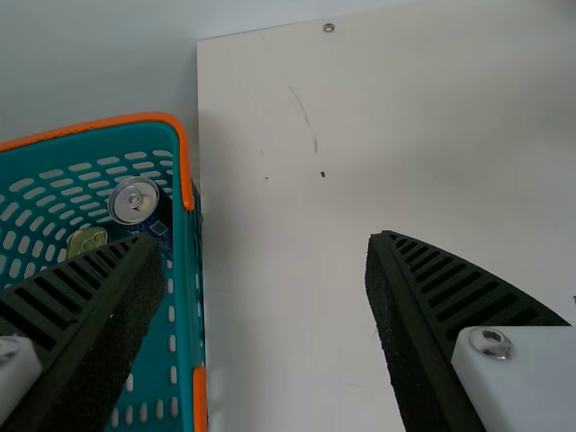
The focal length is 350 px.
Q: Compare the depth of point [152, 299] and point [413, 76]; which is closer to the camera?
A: point [152, 299]
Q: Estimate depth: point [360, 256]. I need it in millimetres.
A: 322 millimetres
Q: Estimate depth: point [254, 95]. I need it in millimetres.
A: 406 millimetres
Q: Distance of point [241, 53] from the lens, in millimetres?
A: 433 millimetres
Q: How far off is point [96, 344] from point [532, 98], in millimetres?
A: 444 millimetres
